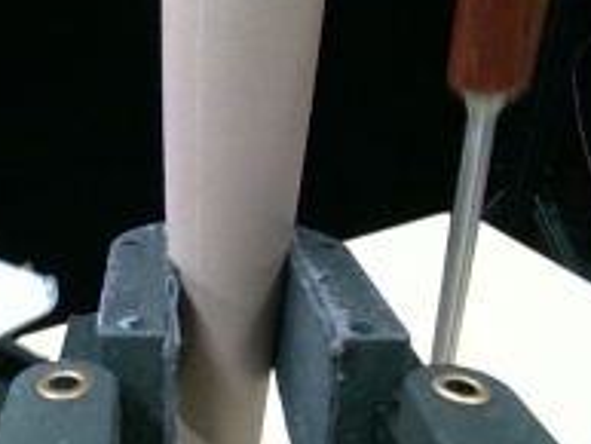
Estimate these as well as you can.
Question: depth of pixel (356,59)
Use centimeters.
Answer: Around 132.7 centimeters

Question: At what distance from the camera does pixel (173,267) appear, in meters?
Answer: Around 0.090 meters

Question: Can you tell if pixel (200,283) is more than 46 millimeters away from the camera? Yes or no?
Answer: Yes

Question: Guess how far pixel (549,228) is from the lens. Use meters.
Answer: Around 1.537 meters

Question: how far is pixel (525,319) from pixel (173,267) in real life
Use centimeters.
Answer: Around 49.7 centimeters

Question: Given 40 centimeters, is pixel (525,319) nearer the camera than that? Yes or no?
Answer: No

